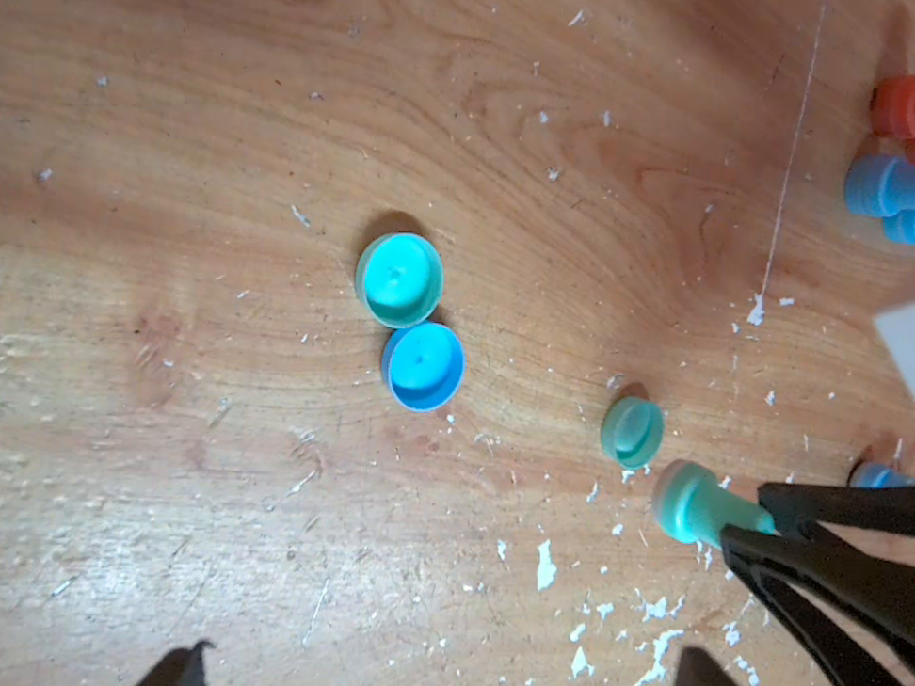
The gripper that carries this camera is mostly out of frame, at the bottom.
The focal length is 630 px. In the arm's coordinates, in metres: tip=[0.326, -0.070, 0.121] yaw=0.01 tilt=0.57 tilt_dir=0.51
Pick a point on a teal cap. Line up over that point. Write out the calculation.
Teal cap: pixel (401, 263)
Going straight down, the gripper lands at: (259, 438)
Error right in the picture ≈ 0.044 m
Error up in the picture ≈ 0.047 m
Picture right, in the arm's axes = (cos(yaw), sin(yaw)) = (cos(0.01), sin(0.01)) = (1.000, 0.010)
Picture up, in the arm's axes = (-sin(yaw), cos(yaw)) = (-0.010, 1.000)
Move = error right * picture right + error up * picture up = 0.044 * (1.000, 0.010) + 0.047 * (-0.010, 1.000) = (0.044, 0.047) m
Goal = tip + move = (0.326, -0.070) + (0.044, 0.047) = (0.370, -0.023) m
Length of the move = sqrt(0.044^2 + 0.047^2) = 0.064 m
Lined up before the move (within 0.02 m)? 0.064 >= 0.02, so no
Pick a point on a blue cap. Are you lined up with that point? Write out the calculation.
Blue cap: pixel (426, 360)
Going straight down, the gripper lands at: (259, 438)
Error right in the picture ≈ 0.053 m
Error up in the picture ≈ 0.016 m
Picture right, in the arm's axes = (cos(yaw), sin(yaw)) = (cos(0.01), sin(0.01)) = (1.000, 0.010)
Picture up, in the arm's axes = (-sin(yaw), cos(yaw)) = (-0.010, 1.000)
Move = error right * picture right + error up * picture up = 0.053 * (1.000, 0.010) + 0.016 * (-0.010, 1.000) = (0.053, 0.017) m
Goal = tip + move = (0.326, -0.070) + (0.053, 0.017) = (0.379, -0.053) m
Length of the move = sqrt(0.053^2 + 0.017^2) = 0.056 m
Lined up (within 0.02 m)? 0.056 >= 0.02, so no
